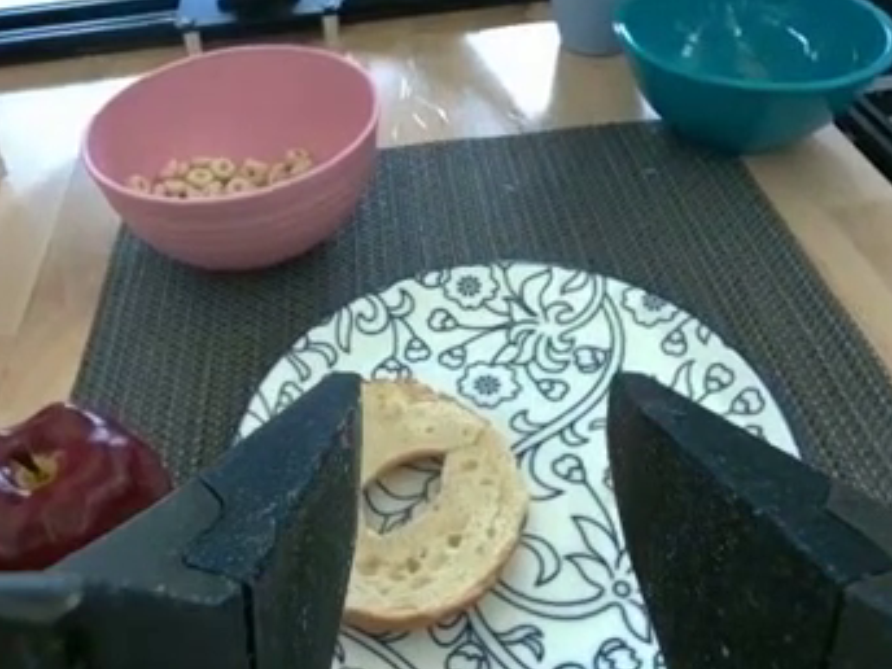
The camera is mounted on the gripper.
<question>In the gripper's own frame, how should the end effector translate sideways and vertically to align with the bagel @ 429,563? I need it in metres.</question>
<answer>Left 0.002 metres and down 0.138 metres.</answer>
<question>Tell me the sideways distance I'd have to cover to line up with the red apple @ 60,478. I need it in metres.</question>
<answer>Left 0.115 metres.</answer>
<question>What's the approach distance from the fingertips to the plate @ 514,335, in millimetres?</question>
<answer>248 millimetres.</answer>
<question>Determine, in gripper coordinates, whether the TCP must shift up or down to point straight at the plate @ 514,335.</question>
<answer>Down.</answer>
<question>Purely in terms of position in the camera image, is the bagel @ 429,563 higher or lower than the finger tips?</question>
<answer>Lower.</answer>
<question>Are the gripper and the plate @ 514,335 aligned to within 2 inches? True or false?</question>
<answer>False.</answer>
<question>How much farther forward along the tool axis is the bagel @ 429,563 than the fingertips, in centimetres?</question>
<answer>13.3 centimetres.</answer>
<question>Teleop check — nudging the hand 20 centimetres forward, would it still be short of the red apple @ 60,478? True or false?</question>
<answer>False.</answer>
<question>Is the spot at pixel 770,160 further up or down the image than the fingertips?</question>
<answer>Up.</answer>
